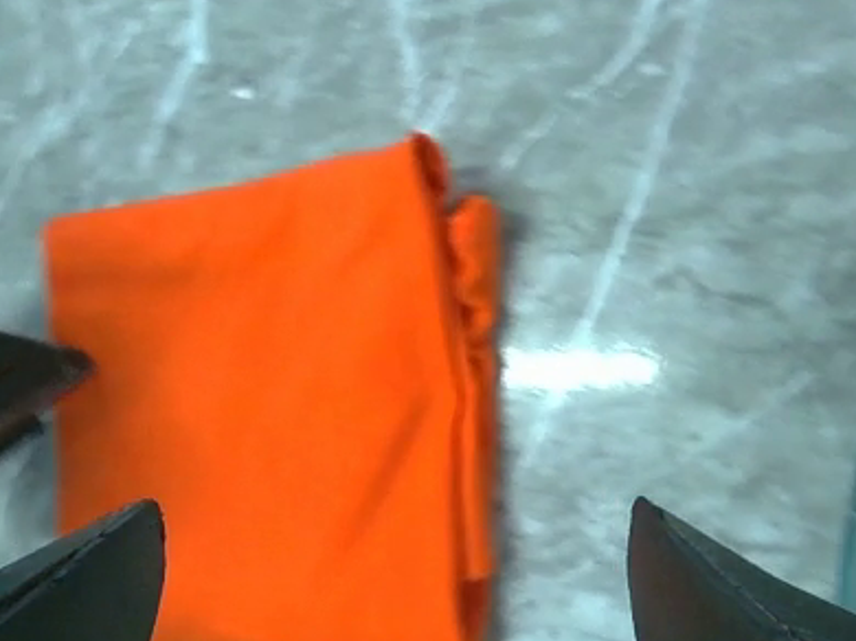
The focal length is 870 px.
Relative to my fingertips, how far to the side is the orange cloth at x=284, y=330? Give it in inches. left by 2.3 inches
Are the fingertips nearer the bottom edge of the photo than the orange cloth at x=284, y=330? yes
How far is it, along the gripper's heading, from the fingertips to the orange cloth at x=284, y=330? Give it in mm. ~200 millimetres
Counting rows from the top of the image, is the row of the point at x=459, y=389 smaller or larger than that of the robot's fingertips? smaller
